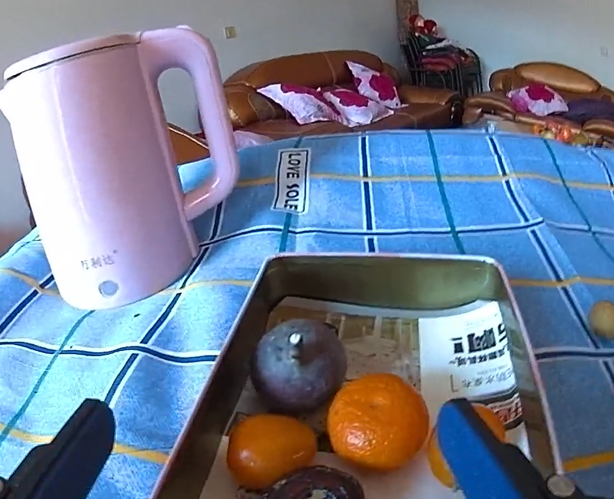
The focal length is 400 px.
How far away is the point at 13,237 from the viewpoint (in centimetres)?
169.6

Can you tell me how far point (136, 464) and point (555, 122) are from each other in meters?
3.341

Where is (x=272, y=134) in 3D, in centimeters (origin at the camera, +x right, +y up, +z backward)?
(-17.4, 60.9, -203.5)

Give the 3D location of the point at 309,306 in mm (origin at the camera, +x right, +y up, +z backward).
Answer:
(2, -39, -270)

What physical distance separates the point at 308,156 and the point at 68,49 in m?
0.276

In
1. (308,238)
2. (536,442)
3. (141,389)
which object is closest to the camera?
(536,442)

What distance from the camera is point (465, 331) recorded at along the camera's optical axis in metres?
0.236

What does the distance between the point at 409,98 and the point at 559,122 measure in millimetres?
1295

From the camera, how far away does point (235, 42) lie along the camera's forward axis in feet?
8.267

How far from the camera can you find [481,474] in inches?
3.04

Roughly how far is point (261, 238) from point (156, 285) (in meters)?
0.104

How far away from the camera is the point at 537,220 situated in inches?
13.35

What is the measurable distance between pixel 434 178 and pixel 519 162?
10.9cm

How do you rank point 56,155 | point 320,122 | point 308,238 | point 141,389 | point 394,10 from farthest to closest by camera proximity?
point 394,10, point 320,122, point 308,238, point 56,155, point 141,389

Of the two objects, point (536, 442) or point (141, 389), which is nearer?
point (536, 442)

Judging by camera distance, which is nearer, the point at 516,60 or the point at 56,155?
the point at 56,155

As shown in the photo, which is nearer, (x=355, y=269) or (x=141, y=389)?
(x=141, y=389)

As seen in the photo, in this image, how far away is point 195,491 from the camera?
14.9 centimetres

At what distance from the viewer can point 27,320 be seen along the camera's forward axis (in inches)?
10.90

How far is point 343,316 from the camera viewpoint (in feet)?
0.866

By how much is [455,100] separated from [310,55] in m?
1.346

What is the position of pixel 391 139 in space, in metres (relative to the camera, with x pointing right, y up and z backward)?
(0.099, 0.129, -0.446)

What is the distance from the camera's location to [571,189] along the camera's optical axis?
377mm
